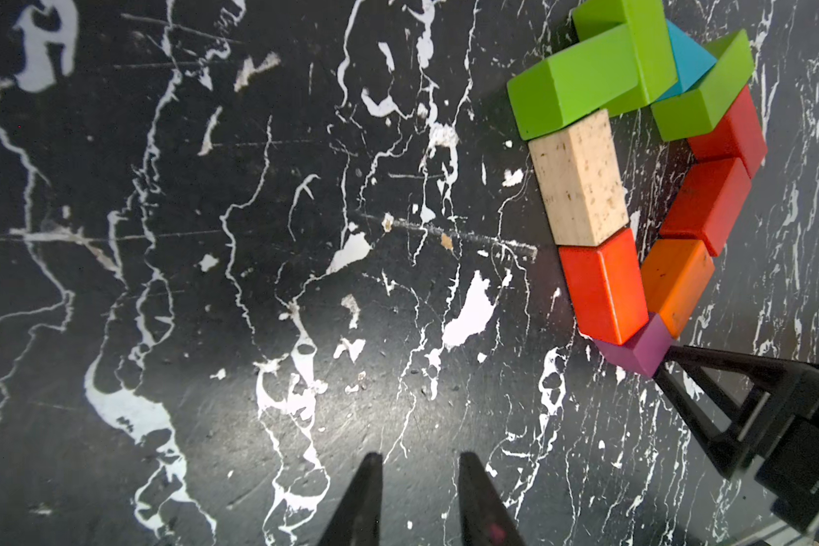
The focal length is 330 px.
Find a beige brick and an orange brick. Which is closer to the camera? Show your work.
Beige brick: pixel (575, 154), depth ≈ 16.1 cm
Orange brick: pixel (676, 265), depth ≈ 21.9 cm
Depths: 16.1 < 21.9
Closer to the camera: beige brick
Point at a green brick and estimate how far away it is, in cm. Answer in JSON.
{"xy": [690, 114], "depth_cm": 21.0}
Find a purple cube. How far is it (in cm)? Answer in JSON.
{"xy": [641, 355], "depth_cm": 20.4}
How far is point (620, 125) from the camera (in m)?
0.214
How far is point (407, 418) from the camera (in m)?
0.172
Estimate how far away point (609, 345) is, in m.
0.216
